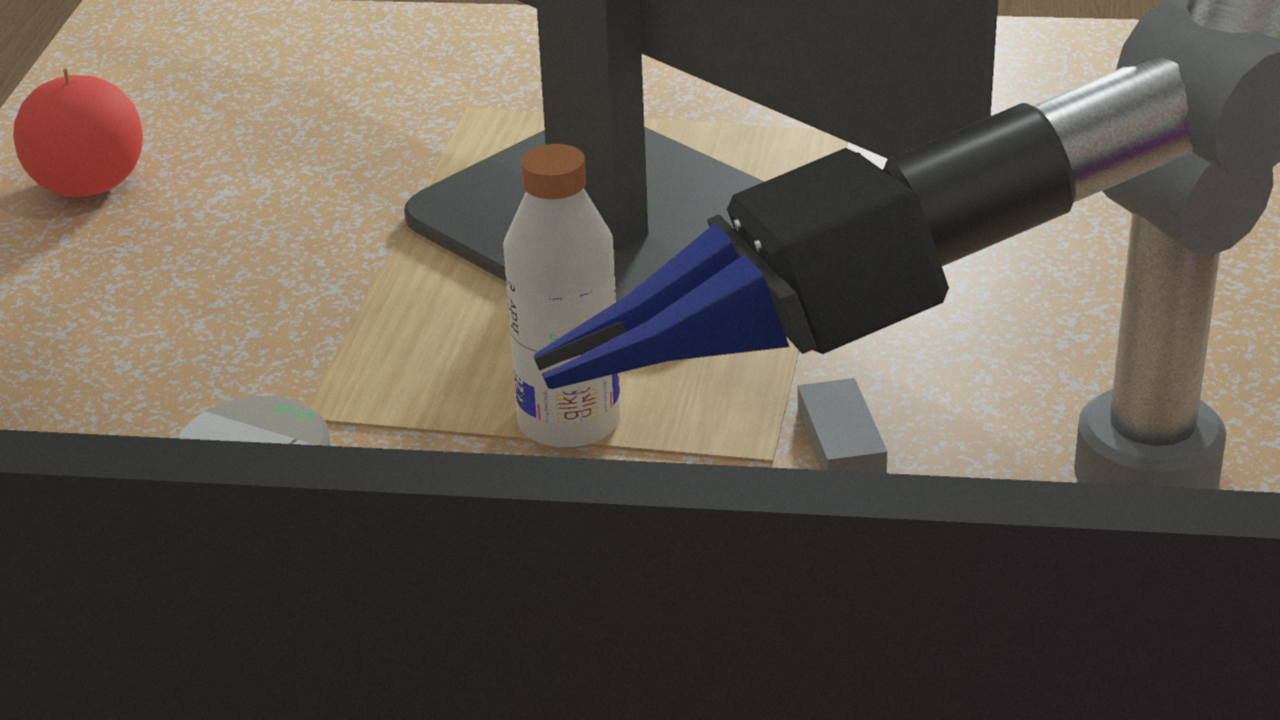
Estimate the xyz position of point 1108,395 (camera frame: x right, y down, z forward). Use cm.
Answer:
(22.7, 1.7, 106.6)

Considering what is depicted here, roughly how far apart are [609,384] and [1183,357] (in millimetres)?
278

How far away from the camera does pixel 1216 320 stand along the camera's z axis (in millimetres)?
1178

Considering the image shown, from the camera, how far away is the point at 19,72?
3.390 meters

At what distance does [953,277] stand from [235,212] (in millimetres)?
425

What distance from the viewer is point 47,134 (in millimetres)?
1282

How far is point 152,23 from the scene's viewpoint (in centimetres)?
152.2

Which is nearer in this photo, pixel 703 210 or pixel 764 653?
pixel 764 653

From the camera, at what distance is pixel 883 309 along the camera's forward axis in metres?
0.808

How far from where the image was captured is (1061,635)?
613 mm

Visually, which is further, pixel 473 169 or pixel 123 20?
pixel 123 20

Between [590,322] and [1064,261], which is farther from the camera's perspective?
[1064,261]

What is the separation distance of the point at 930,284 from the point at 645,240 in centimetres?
44.7

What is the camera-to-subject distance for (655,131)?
134.6 centimetres

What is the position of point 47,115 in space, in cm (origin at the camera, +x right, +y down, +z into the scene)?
(-34.5, -14.3, 128.4)

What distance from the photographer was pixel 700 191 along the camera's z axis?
4.214ft

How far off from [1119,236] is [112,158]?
0.587 m
